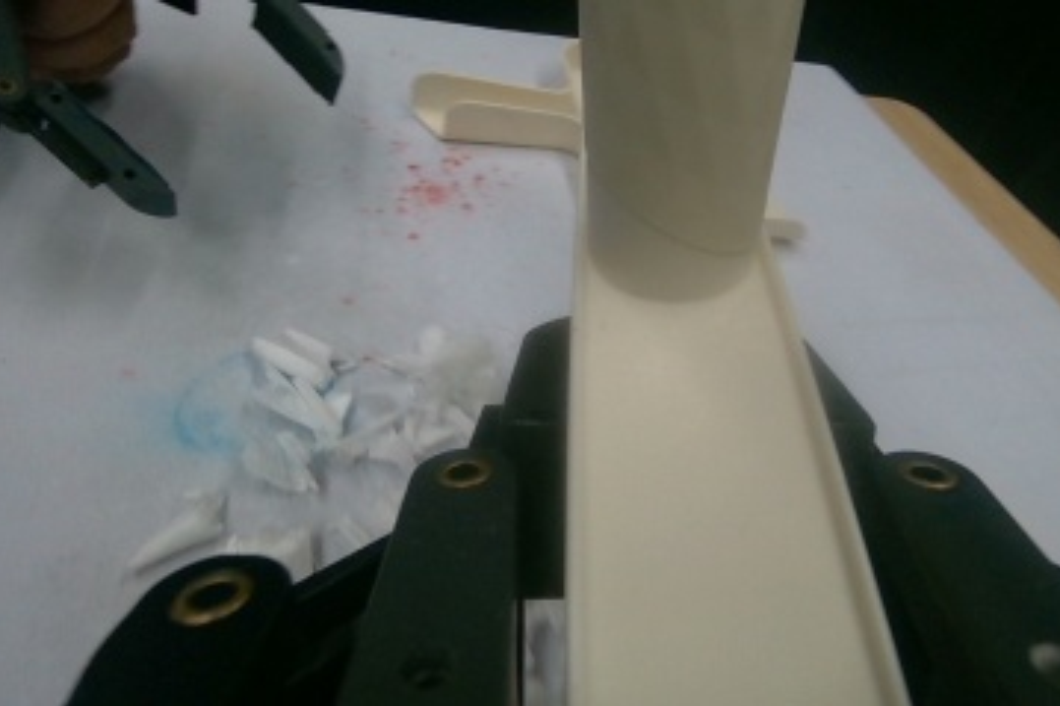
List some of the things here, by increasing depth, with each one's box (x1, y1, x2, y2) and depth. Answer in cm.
- white paper scrap: [127, 493, 227, 570]; 17.1 cm
- white paper scrap: [224, 529, 316, 582]; 17.2 cm
- white paper scrap: [242, 431, 319, 493]; 18.7 cm
- white paper scrap: [325, 414, 399, 461]; 19.3 cm
- white paper scrap: [292, 378, 343, 440]; 19.5 cm
- white paper scrap: [366, 428, 416, 473]; 19.7 cm
- white paper scrap: [251, 363, 325, 434]; 20.0 cm
- white paper scrap: [325, 390, 354, 431]; 20.2 cm
- white paper scrap: [283, 328, 334, 366]; 21.0 cm

